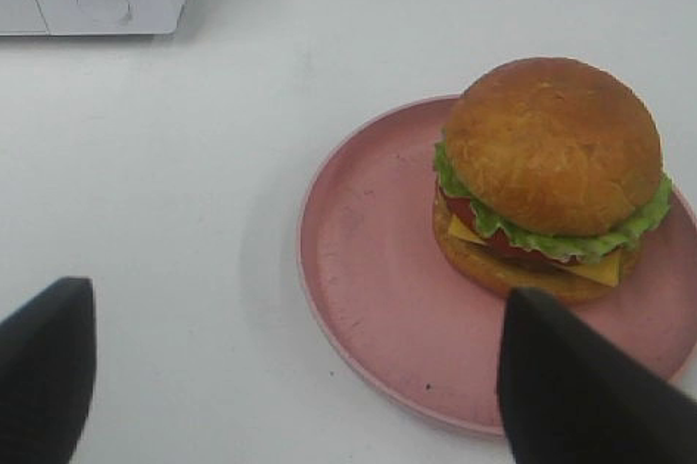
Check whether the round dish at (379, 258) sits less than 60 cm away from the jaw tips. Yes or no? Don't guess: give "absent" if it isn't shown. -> yes
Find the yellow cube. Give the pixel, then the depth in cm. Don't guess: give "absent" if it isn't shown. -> absent
